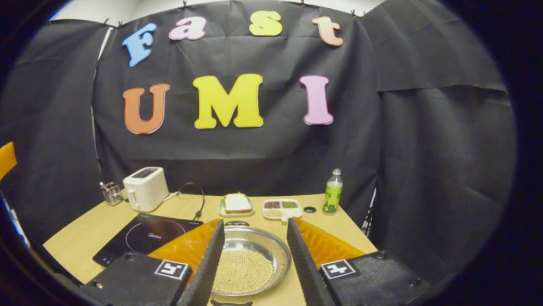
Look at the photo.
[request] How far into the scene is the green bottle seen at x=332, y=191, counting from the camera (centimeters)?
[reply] Depth: 62.4 centimeters.
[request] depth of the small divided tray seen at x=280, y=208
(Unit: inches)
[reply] Around 27.6 inches.
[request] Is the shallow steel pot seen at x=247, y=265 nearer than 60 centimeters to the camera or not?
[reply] yes
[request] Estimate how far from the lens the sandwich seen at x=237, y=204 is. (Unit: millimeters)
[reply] It's 685 millimeters away.
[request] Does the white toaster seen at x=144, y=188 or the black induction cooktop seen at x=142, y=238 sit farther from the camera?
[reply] Farther: the white toaster
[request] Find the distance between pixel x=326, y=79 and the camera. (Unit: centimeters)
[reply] Its depth is about 88.7 centimeters.
